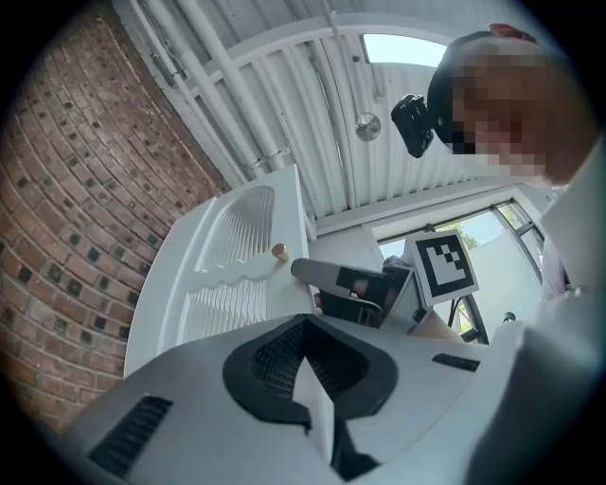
[request] Does the camera see the spot at pixel (407, 315) at a greater distance than the spot at pixel (277, 272)? True or false?
[reply] False.
[request] Report the depth value at the spot at pixel (381, 133). (in millimetres) Digits only.
[reply] 1079
[request] How far would I have to move to get from the spot at pixel (407, 315) to the spot at pixel (336, 225) in a straight line (millimetres)? Digits only.
[reply] 1753
[request] What's the range from the camera to the spot at pixel (336, 225) (millimetres)? Digits only.
[reply] 1786
[request] From the camera, how far is the spot at pixel (414, 297) (millimetres)? Digits only.
[reply] 94
[request] Tell me the distance from the viewpoint to the spot at pixel (311, 245). (in millimetres) Digits only.
[reply] 1873
